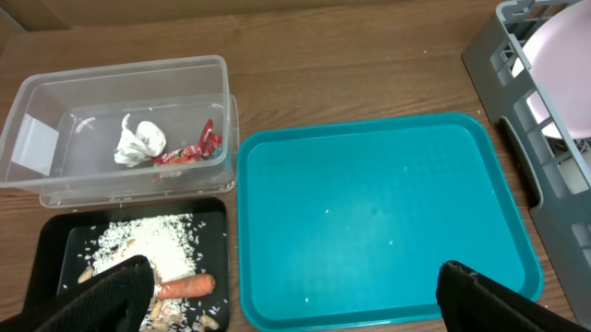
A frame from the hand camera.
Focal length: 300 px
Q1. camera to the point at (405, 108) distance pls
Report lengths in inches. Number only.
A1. 21.0

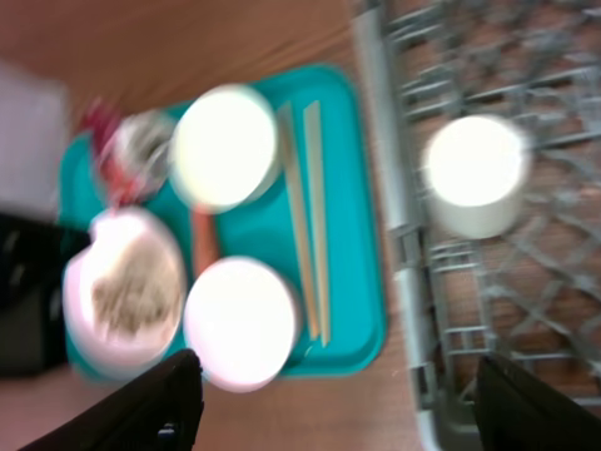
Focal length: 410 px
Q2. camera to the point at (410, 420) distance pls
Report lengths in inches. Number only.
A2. 14.5

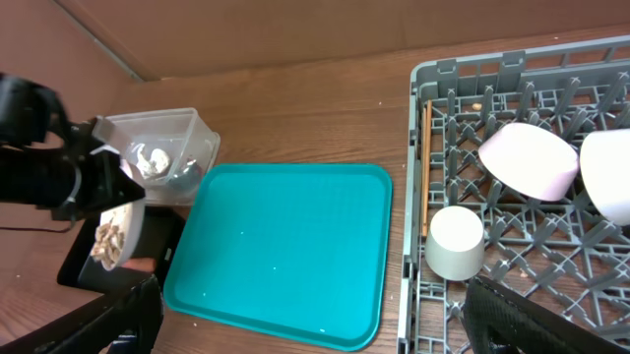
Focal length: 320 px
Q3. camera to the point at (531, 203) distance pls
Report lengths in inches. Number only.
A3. 17.7

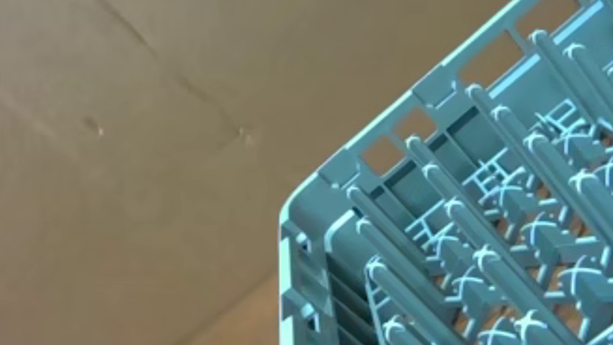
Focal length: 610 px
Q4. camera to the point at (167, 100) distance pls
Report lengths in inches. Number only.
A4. 24.2

